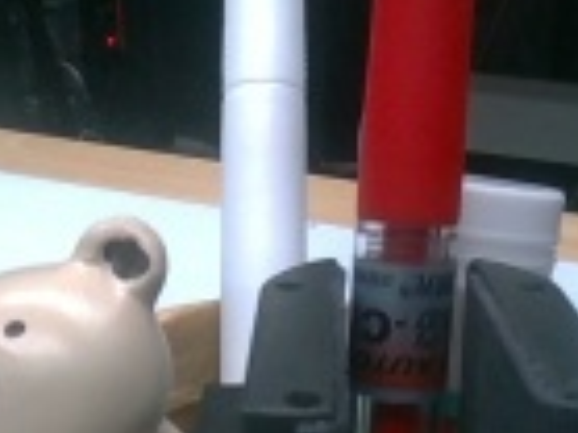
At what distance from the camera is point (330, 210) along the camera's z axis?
0.415 meters

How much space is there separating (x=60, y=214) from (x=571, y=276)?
0.196 m

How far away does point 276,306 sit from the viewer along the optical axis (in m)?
0.090

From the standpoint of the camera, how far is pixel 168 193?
428mm

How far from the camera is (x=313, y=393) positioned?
7.3 cm

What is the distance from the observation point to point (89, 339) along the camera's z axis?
0.288 ft

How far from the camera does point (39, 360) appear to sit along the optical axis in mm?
85

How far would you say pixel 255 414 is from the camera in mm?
70

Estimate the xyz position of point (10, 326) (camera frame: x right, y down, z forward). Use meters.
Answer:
(-0.027, 0.011, 0.086)

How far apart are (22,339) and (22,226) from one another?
0.888 ft

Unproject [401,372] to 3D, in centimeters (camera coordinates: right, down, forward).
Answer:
(1.2, 1.6, 9.2)

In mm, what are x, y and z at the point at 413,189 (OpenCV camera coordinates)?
(13, -3, 92)

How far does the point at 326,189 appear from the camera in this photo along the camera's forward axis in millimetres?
445

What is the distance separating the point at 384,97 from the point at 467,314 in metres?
0.024

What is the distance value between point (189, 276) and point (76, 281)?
8.74 inches

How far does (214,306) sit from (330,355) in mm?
51

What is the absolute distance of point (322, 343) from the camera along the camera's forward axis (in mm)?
81
